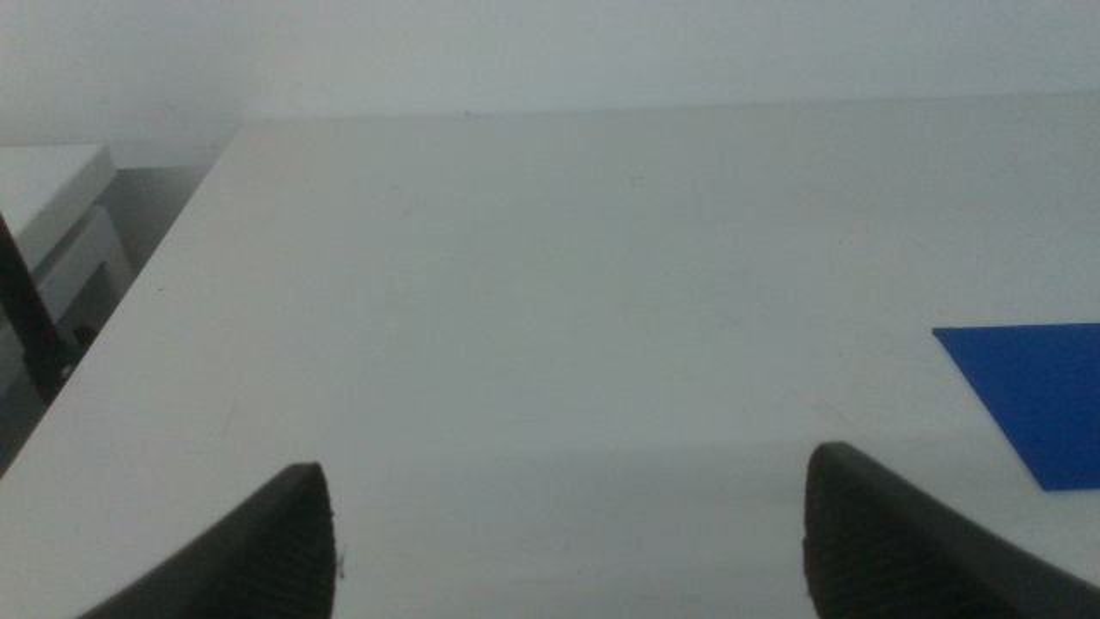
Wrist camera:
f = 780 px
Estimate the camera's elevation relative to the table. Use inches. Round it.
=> 9 inches
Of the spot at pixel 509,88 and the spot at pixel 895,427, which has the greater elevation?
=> the spot at pixel 509,88
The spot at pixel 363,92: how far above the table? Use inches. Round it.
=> 1 inch
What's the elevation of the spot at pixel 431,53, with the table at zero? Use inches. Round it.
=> 2 inches
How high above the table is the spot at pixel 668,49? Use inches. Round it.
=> 2 inches
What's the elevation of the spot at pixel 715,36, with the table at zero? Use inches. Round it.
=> 2 inches
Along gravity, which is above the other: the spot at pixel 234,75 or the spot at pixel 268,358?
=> the spot at pixel 234,75
